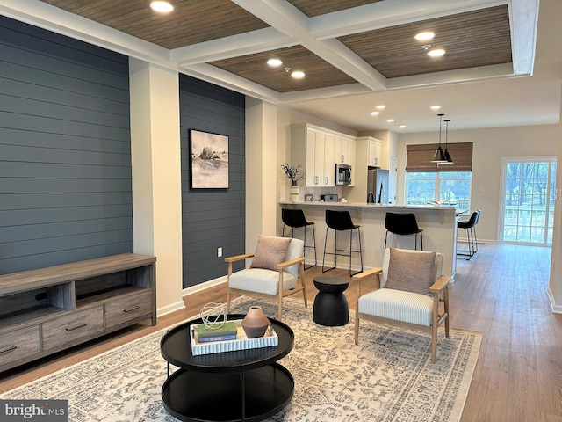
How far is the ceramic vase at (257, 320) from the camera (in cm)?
223.4
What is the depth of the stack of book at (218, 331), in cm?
220.5
